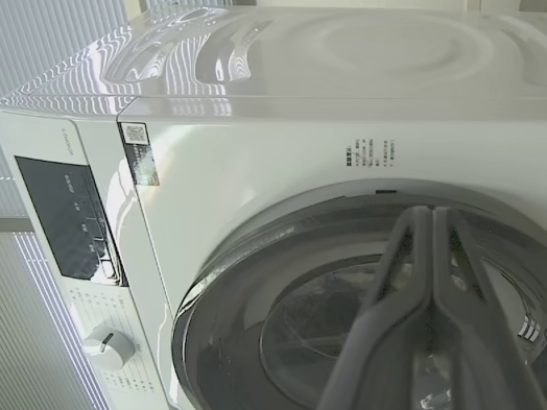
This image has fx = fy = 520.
Operator: Which is farther out, the machine at (480, 120) or the point at (197, 88)?
Robot: The point at (197, 88), it's more distant.
Operator: From where this photo was taken, how far away is the point at (540, 348)?
Robot: That's 20 in.
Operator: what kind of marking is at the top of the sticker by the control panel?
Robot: there's a black and white qr code on it.
Operator: Which one's further back, the point at (148, 402) or the point at (289, 209)?
Robot: The point at (148, 402) is the farther one.
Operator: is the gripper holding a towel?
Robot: no, it isn't
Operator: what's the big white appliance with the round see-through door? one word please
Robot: washer
Operator: Does the point at (483, 110) lie farther from the camera than the point at (173, 307)?
Robot: no
